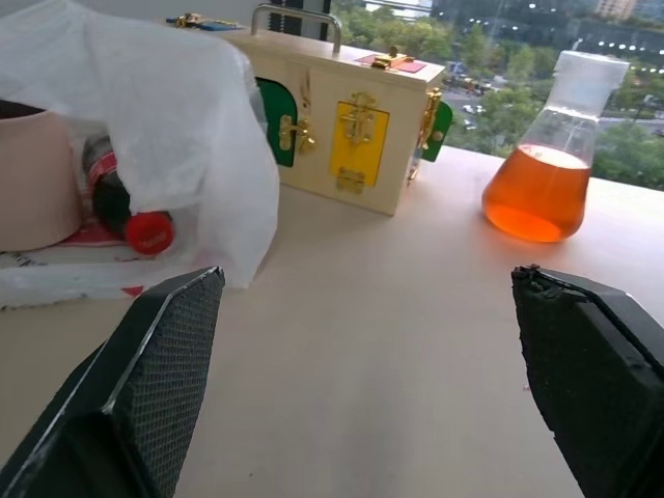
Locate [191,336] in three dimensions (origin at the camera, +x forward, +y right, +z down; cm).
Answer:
(8.1, -2.7, 1.7)

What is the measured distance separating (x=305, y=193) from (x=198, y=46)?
7.92 inches

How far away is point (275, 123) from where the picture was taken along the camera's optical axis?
37.5cm

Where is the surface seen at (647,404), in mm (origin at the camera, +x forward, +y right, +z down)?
(60, 47, 22)

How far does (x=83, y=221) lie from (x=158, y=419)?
11.05 inches

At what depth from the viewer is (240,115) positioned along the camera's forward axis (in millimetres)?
220

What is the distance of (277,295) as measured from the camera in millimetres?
258

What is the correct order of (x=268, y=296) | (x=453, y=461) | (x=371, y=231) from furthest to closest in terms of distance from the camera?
1. (x=371, y=231)
2. (x=268, y=296)
3. (x=453, y=461)

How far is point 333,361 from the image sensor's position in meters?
0.22

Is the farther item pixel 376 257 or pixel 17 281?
pixel 376 257

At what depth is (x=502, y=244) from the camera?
37.2cm

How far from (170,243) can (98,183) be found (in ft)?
0.21

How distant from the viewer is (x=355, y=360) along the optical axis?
22.1 cm

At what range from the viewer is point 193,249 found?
265 mm

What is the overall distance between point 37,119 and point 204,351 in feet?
0.77

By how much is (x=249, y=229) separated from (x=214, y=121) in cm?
6.6

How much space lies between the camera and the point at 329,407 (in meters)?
0.19

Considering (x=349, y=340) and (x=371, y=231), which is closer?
(x=349, y=340)

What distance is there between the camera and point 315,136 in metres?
0.37

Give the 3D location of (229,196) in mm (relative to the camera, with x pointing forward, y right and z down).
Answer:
(231, -56, -31)

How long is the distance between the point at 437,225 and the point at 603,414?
12.68 inches

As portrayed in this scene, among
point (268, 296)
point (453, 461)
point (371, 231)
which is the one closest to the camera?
point (453, 461)

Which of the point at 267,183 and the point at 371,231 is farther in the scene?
the point at 371,231
